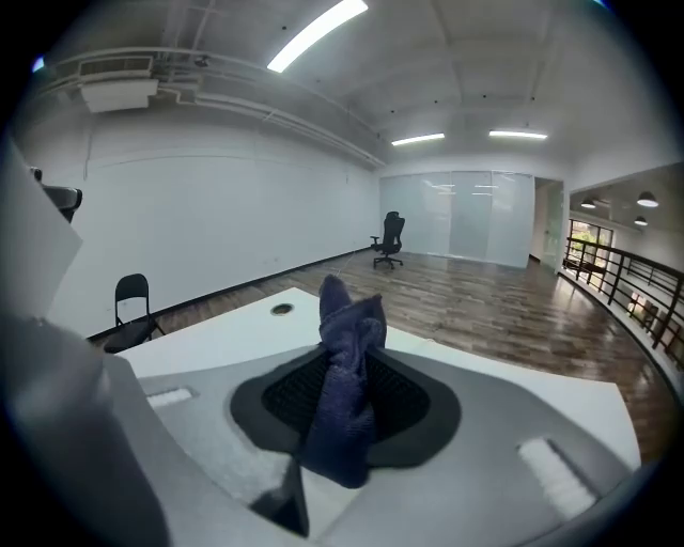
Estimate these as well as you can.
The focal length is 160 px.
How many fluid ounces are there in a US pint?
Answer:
16 fluid ounces
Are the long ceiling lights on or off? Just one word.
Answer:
On
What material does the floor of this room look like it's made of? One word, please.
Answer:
Wood
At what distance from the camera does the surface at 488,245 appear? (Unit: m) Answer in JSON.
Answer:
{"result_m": 3.04}
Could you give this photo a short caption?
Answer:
Gripper holding dark blue cloth
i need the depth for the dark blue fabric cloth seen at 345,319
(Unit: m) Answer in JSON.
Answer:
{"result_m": 0.10}
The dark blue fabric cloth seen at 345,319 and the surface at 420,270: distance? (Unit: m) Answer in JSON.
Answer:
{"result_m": 3.03}
